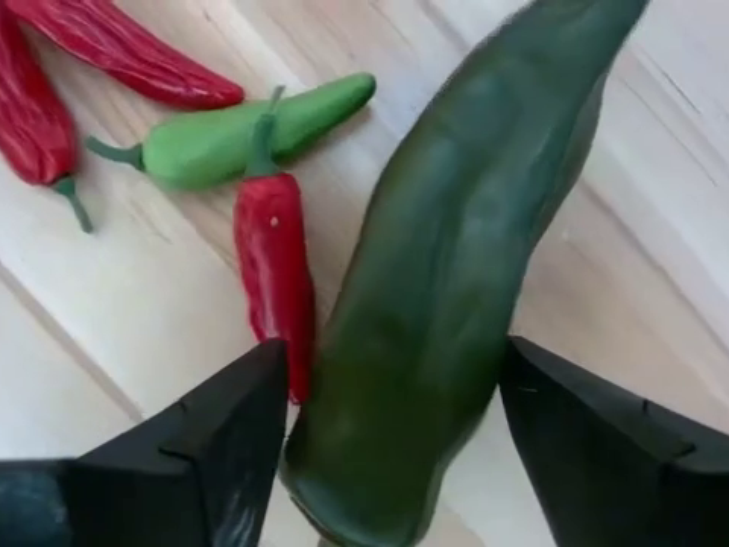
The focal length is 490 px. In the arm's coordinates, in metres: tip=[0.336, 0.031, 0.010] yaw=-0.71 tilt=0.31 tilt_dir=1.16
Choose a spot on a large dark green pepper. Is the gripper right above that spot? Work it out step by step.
Large dark green pepper: at (441, 289)
Going straight down, the gripper lands at: (398, 360)
Error right in the picture ≈ 0.007 m
Error up in the picture ≈ 0.018 m
Picture right, in the arm's axes = (cos(yaw), sin(yaw)) = (cos(-0.71), sin(-0.71)) = (0.758, -0.652)
Picture up, in the arm's axes = (-sin(yaw), cos(yaw)) = (0.652, 0.758)
Move = error right * picture right + error up * picture up = 0.007 * (0.758, -0.652) + 0.018 * (0.652, 0.758) = (0.017, 0.009) m
Target = tip + move = (0.336, 0.031) + (0.017, 0.009) = (0.353, 0.040) m
Length of the move = sqrt(0.017^2 + 0.009^2) = 0.019 m
Lined up (within 0.02 m)? 0.019 < 0.02, so yes
